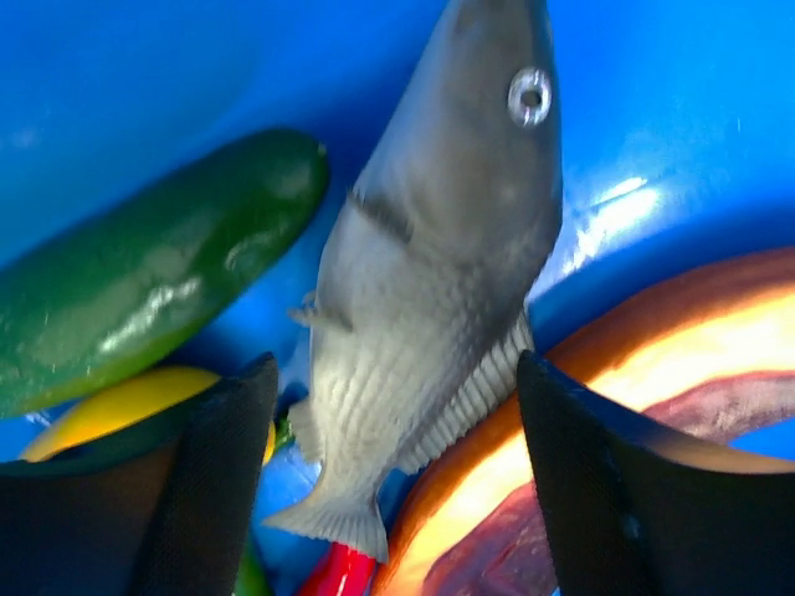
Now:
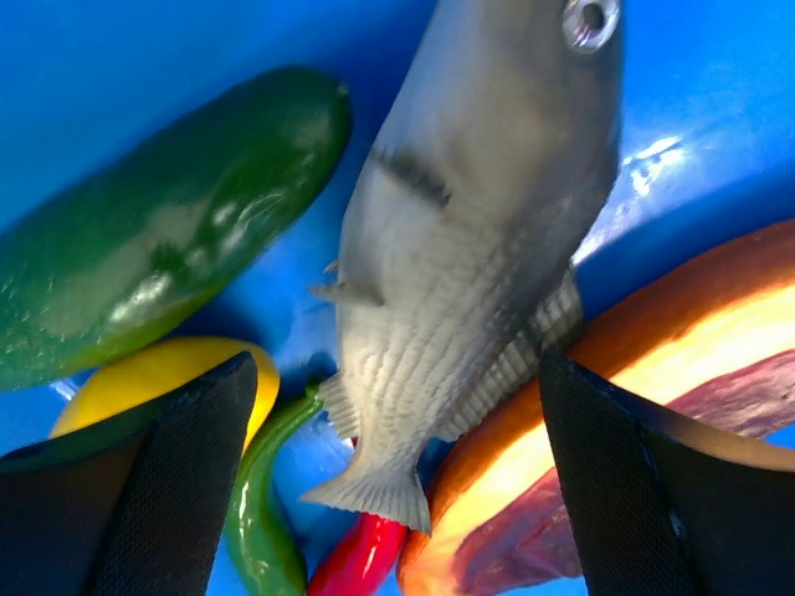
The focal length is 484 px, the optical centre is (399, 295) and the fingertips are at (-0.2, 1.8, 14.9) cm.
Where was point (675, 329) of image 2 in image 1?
[614, 358]
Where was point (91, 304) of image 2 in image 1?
[84, 336]
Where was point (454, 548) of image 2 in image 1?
[423, 574]
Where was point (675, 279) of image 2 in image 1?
[613, 317]
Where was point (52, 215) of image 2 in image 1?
[52, 253]
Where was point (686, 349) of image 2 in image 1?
[623, 378]
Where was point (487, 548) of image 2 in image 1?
[455, 574]
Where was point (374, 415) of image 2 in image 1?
[339, 440]
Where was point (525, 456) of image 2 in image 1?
[488, 478]
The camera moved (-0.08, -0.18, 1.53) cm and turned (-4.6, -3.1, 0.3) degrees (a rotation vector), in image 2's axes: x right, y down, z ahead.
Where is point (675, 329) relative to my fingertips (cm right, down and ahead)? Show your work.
In image 1: (614, 358)
Lens distortion: small
Corrected for the turn = (614, 358) rotated by (4.6, 3.1, -0.3) degrees = (645, 319)
Shift in x = 645 - 675 = -30 px
Pixels from centre = 645 - 399 = 246 px
Depth = (focal length * move right - pixels from centre * move ahead) / shift = (484 * (-0.08) - 246 * 1.53) / (-30) = (-38.72 - 376.38) / (-30) = -415.1 / (-30) = 13.8 cm
Right of the camera = (x - centre x) * depth / focal length = (675 - 399) * 13.8 / 484 = 7.9 cm
Down from the camera = (y - centre y) * depth / focal length = (329 - 295) * 13.8 / 484 = 1.0 cm
Offset = (right, down, depth) - fingertips = (7.9, 1.0, 13.8) - (-0.2, 1.8, 14.9) = (8.1, -0.8, -1.1) cm
Would the fingertips close on that exact spot? no
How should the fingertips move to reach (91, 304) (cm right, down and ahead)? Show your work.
In image 1: (84, 336)
Lens distortion: small
Corrected for the turn = (84, 336) rotated by (4.6, 3.1, -0.3) degrees = (121, 298)
Shift in x = 121 - 91 = 30 px
Pixels from centre = 121 - 399 = -278 px
Depth = (focal length * move right - pixels from centre * move ahead) / shift = (484 * (-0.08) - (-278) * 1.53) / 30 = (-38.72 - (-425.34)) / 30 = 386.62 / 30 = 12.9 cm
Right of the camera = (x - centre x) * depth / focal length = (91 - 399) * 12.9 / 484 = -8.2 cm
Down from the camera = (y - centre y) * depth / focal length = (304 - 295) * 12.9 / 484 = 0.2 cm
Offset = (right, down, depth) - fingertips = (-8.2, 0.2, 12.9) - (-0.2, 1.8, 14.9) = (-8.0, -1.6, -2.0) cm
Would the fingertips close on that exact spot? no
